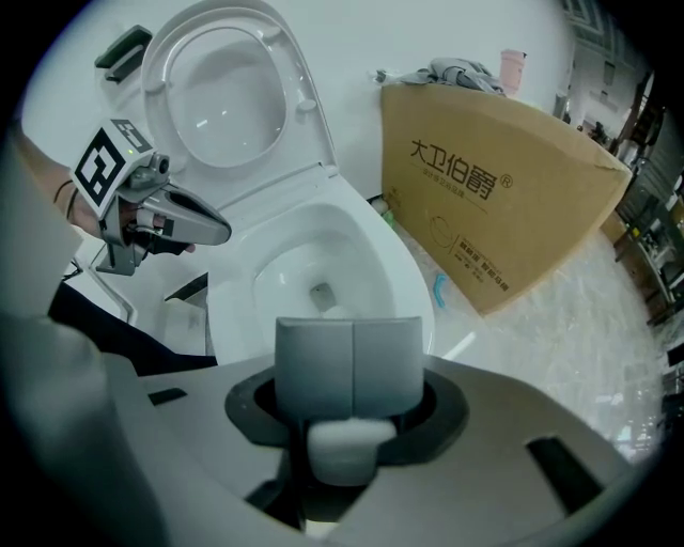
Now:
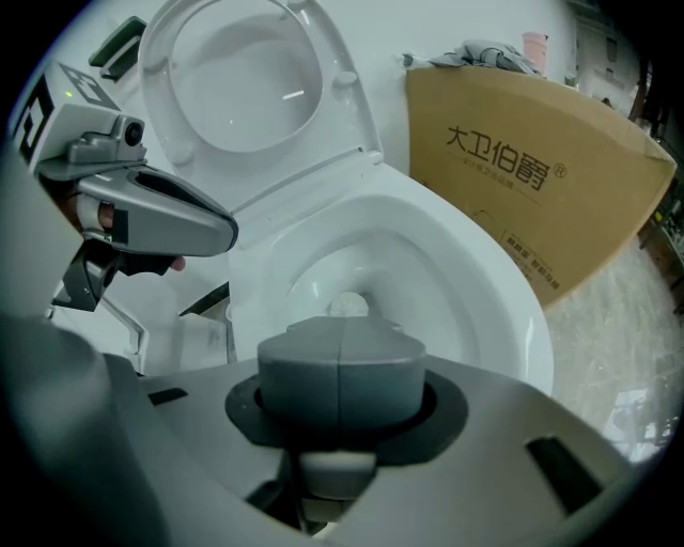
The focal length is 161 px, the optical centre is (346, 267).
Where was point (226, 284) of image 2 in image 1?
[205, 275]
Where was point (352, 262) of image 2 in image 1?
[310, 257]
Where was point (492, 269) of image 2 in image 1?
[390, 263]
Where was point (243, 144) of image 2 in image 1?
[223, 159]
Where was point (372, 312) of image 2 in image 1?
[328, 301]
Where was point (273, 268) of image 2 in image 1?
[241, 258]
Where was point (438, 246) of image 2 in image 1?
[362, 245]
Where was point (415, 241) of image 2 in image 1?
[353, 242]
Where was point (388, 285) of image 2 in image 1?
[340, 278]
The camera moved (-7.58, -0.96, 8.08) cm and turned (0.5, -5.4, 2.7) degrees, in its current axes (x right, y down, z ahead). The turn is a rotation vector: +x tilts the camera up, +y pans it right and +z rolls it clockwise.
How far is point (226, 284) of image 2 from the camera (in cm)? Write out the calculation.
Same point in image 1: (205, 275)
Lens distortion: too large to triangulate
Depth by eye ≈ 75.0 cm
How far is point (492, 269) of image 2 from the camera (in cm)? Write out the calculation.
Same point in image 1: (390, 263)
Lens distortion: too large to triangulate
Depth by eye ≈ 14.4 cm
